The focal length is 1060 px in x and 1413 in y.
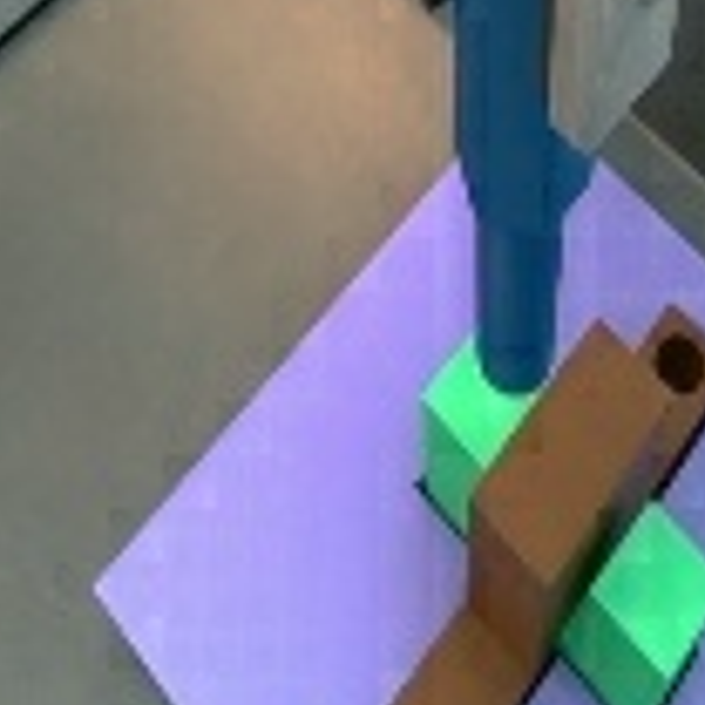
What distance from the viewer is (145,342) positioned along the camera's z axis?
482 mm

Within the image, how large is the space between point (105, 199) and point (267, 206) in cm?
7.7

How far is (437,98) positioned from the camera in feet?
1.70

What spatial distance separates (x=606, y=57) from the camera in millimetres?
129

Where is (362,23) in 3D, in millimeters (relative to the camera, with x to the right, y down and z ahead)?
(6, -127, 538)

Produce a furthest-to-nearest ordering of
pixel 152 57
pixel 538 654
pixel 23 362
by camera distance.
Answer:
pixel 152 57 > pixel 23 362 > pixel 538 654

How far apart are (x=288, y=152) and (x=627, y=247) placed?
0.574 ft

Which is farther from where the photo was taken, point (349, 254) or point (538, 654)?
point (349, 254)

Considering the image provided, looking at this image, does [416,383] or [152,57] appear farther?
[152,57]

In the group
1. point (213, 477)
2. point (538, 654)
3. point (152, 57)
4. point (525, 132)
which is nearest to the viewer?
point (525, 132)

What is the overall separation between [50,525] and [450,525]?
0.17 m

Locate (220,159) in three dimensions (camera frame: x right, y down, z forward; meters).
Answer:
(-0.062, -0.070, 0.515)

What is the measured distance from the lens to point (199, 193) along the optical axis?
1.670 ft

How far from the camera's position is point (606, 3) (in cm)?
12.3

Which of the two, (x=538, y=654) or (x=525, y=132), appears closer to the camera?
(x=525, y=132)

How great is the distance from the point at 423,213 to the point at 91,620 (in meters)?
0.18

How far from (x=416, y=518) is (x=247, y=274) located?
145 mm

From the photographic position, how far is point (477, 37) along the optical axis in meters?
0.14

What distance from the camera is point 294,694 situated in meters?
0.37

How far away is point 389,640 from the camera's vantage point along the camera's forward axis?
1.220ft

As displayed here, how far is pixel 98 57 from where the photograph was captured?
54.3 centimetres

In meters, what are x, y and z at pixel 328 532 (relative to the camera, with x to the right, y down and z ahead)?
(-0.007, 0.048, 0.387)

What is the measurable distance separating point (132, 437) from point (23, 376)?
0.06 meters
